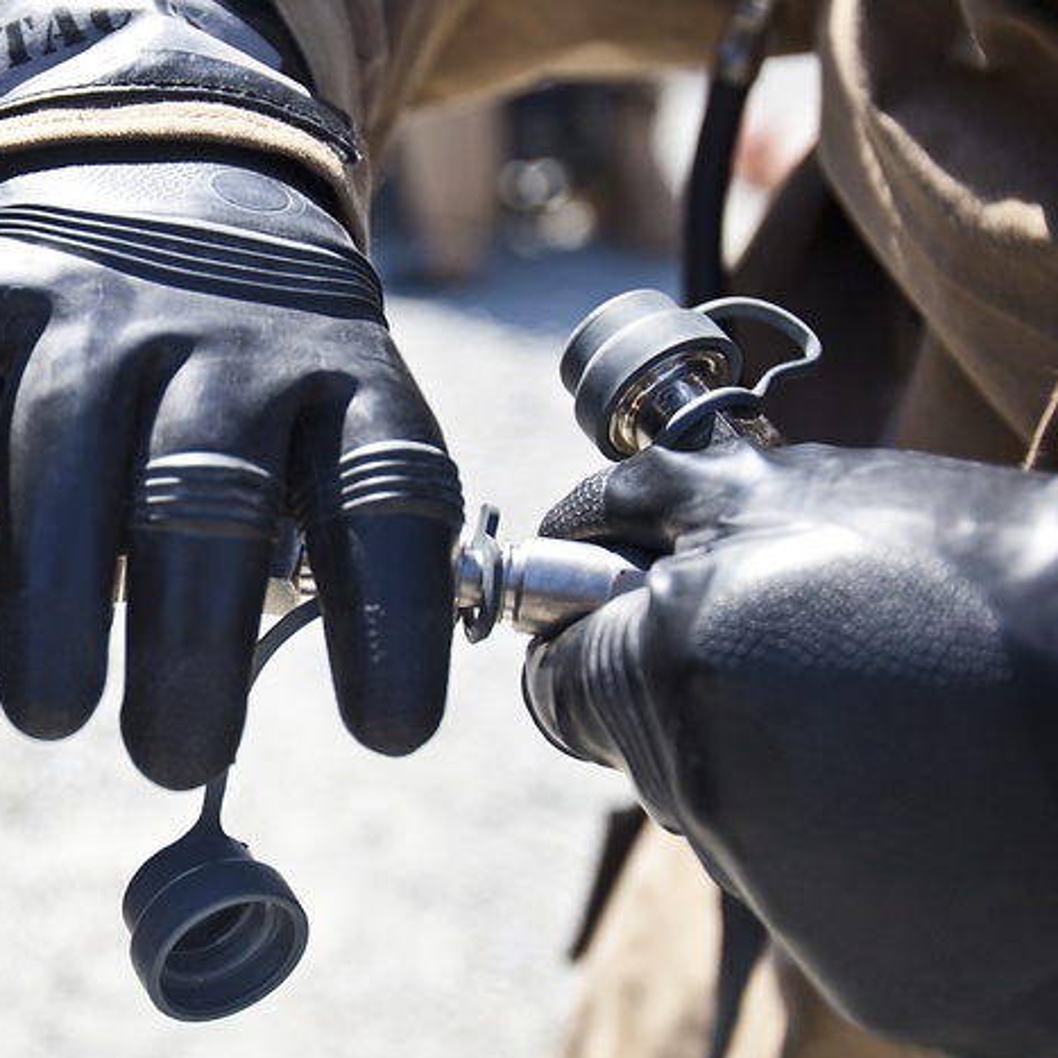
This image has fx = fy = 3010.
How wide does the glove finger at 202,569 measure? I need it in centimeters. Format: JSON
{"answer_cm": 2.8}
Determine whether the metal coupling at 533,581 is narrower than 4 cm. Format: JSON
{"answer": true}
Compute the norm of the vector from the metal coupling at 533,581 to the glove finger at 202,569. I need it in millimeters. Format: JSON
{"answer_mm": 74}
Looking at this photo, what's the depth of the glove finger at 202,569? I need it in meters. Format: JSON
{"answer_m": 0.609}
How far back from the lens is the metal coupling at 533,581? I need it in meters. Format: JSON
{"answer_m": 0.632}
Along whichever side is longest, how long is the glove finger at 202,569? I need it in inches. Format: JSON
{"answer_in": 3.4}
